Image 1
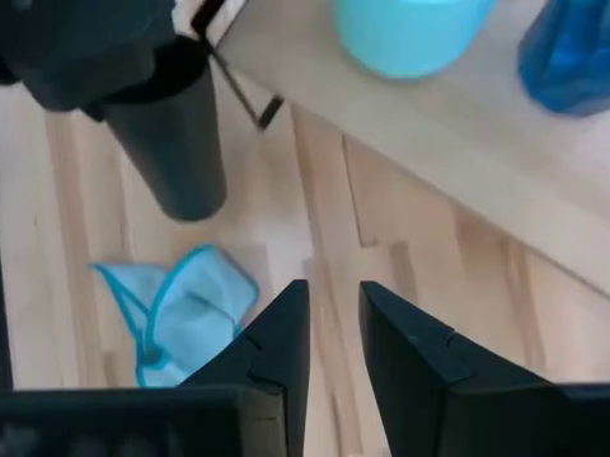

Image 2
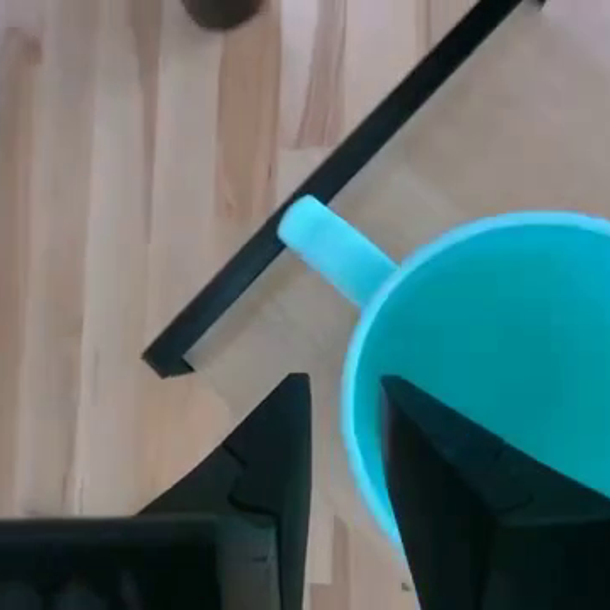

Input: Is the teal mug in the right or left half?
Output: Right.
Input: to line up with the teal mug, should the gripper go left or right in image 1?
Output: Right.
